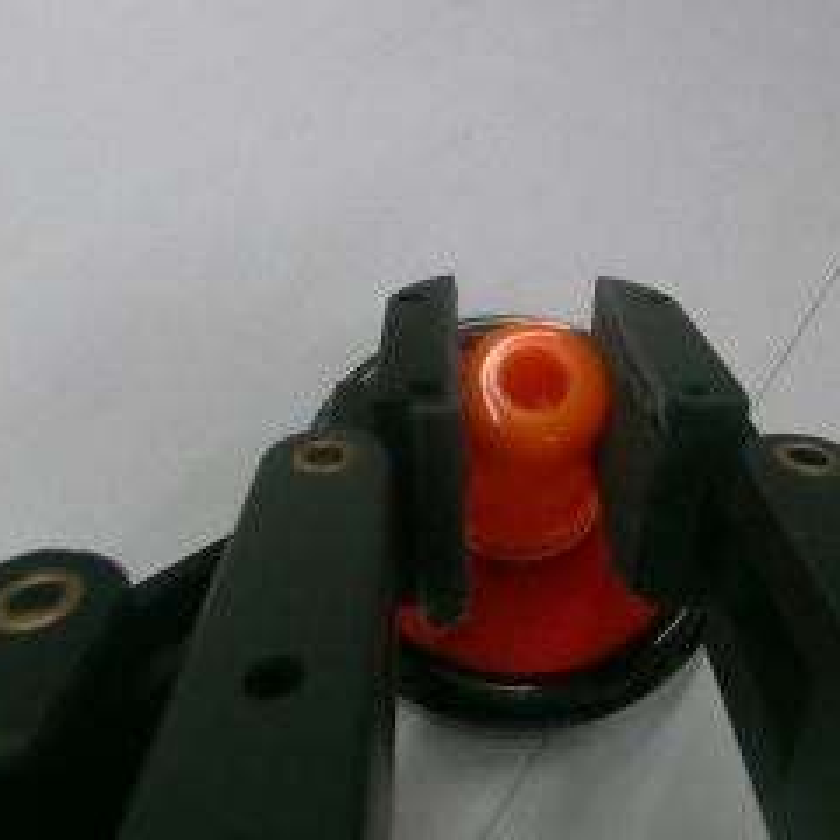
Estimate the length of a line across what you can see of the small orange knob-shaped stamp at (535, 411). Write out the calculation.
Physical size ≈ 3.2 cm
Edges: (533, 323), (540, 558)
Size in pixels = √((540 − 533)² + (558 − 323)²) = 235 px
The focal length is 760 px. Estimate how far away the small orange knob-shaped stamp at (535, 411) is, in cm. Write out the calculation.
Distance from the camera = focal length × physical size ÷ size in pixels = 760 × 3.2 ÷ 235 = 10.3 cm
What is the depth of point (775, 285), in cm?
15.7
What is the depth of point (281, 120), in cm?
17.4
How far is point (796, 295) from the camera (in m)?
0.16
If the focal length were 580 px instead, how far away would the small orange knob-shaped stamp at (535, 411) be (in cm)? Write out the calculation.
Distance from the camera = focal length × physical size ÷ size in pixels = 580 × 3.2 ÷ 235 = 7.9 cm
